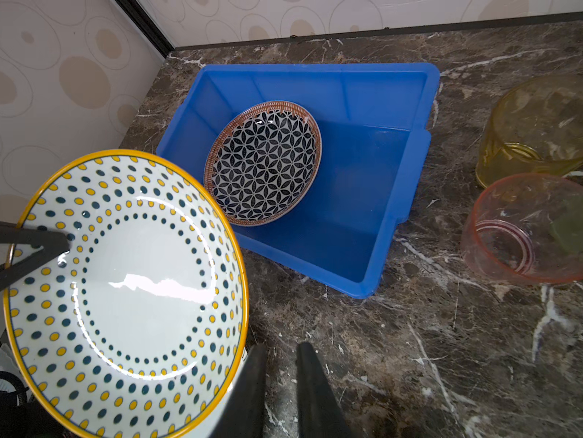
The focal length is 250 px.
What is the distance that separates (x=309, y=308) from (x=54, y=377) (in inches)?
10.05

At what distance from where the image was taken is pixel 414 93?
0.294 metres

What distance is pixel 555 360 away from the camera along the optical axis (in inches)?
9.40

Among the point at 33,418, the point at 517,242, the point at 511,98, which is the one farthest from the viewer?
the point at 33,418

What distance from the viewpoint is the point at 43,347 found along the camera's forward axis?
7.69 inches

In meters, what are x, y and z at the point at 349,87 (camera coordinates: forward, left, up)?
(0.320, -0.075, 0.160)

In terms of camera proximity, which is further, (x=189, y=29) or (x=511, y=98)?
(x=189, y=29)

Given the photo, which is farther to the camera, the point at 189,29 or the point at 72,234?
the point at 189,29

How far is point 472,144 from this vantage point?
0.322m

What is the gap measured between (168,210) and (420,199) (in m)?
0.294

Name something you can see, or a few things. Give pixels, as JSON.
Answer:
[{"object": "yellow tumbler", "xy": [552, 125]}]

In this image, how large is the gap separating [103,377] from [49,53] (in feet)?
2.153

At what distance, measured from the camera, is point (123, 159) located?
0.586ft

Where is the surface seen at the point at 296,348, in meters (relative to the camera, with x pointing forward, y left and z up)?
(0.318, -0.006, -0.155)

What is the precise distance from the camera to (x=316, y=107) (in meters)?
0.378

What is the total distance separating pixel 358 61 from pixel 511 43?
203 millimetres

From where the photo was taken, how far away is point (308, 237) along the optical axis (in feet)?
1.145

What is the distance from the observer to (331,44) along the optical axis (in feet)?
1.507
